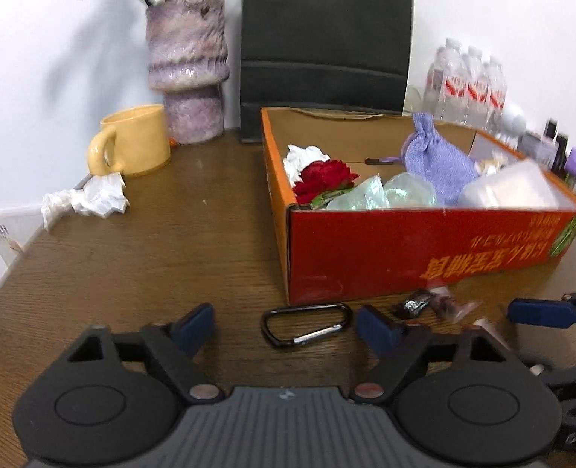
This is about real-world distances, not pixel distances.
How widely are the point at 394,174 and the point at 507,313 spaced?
0.758 ft

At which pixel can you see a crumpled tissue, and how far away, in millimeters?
[88, 199], 250 millimeters

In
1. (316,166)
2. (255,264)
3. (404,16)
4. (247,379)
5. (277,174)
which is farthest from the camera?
(404,16)

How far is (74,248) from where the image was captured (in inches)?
8.23

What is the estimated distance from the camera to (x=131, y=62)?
0.409 m

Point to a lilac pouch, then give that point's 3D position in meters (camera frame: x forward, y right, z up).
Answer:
(436,165), at (0.244, 0.146, 0.068)

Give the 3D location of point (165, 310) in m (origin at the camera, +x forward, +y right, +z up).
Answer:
(0.165, -0.079, -0.049)

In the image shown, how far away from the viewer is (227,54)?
41.3cm

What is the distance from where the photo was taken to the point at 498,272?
7.56 inches

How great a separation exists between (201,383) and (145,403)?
0.054 ft

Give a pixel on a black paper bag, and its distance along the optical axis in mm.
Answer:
(327, 44), 340 mm

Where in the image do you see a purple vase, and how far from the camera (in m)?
(188, 67), 0.334 m

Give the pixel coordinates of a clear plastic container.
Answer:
[508, 191]

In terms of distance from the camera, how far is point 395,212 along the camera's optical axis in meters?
0.129

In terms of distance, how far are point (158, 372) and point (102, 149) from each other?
30.1 centimetres

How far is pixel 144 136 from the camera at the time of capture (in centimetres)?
31.1

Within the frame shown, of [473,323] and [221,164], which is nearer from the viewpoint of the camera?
[473,323]

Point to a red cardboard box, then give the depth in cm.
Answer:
(421, 248), 14.9 cm

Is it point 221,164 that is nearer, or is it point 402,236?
point 402,236

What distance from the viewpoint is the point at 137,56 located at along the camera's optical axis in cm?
40.5

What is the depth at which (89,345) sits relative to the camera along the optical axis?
0.240ft

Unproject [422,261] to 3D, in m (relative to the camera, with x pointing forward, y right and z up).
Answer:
(0.157, 0.082, -0.016)

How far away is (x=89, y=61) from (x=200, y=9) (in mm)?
302
